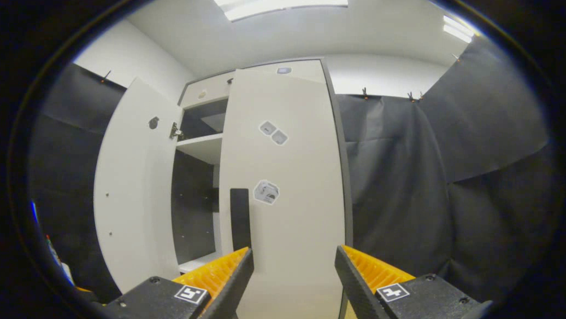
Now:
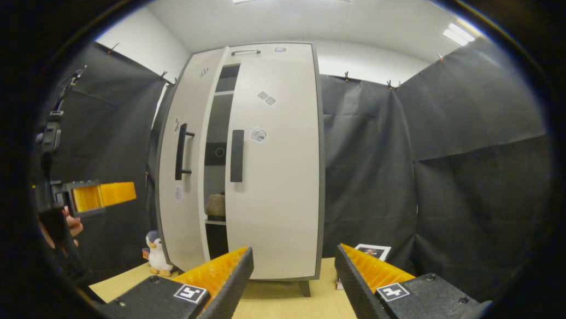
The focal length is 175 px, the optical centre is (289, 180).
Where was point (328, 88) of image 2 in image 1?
[347, 110]
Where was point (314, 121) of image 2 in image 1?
[338, 167]
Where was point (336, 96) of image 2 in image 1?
[357, 119]
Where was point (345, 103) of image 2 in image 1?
[368, 125]
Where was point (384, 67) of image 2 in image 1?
[403, 78]
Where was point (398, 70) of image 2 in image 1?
[418, 80]
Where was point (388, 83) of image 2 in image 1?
[410, 95]
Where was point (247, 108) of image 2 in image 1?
[248, 156]
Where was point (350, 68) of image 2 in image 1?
[368, 84]
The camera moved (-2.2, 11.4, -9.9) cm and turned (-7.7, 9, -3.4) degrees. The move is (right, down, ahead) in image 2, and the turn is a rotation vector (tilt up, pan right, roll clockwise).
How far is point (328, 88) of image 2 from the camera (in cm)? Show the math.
Match in image 1: (347, 110)
Lens distortion: too large to triangulate
Depth ≈ 110.6 cm
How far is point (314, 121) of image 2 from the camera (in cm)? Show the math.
Match in image 1: (338, 167)
Lens distortion: too large to triangulate
Depth ≈ 46.3 cm
